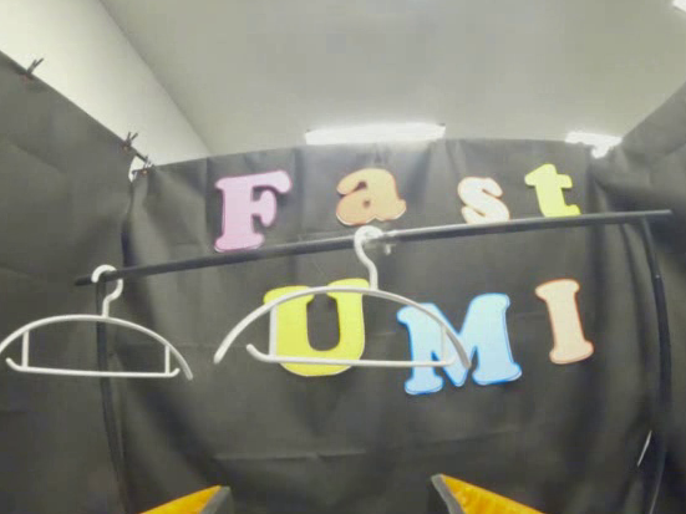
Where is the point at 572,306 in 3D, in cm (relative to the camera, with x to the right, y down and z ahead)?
(69.2, 15.6, 105.1)

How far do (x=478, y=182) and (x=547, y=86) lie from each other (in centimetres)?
167.6

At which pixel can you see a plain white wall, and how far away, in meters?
[77, 46], 1.414 meters

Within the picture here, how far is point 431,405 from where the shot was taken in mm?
994

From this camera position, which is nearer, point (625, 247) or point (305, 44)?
point (625, 247)

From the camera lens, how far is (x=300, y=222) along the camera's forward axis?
1.356 metres

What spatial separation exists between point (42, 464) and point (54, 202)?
2.857ft

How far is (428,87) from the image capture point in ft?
8.108

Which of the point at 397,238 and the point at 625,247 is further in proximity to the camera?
the point at 625,247

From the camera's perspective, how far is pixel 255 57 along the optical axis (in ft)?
7.415

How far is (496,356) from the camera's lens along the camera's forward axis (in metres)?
1.029

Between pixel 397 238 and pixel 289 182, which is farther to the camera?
pixel 289 182

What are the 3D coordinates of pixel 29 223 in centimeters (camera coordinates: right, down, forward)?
(-87.4, -13.0, 86.3)

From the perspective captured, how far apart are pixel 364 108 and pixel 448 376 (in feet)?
7.660

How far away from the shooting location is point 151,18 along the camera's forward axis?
183.5 cm

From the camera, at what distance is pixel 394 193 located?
1373 millimetres

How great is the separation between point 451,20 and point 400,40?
35.8 centimetres

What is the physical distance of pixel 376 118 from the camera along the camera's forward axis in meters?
2.815

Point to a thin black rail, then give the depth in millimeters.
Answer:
(426, 233), 524 millimeters
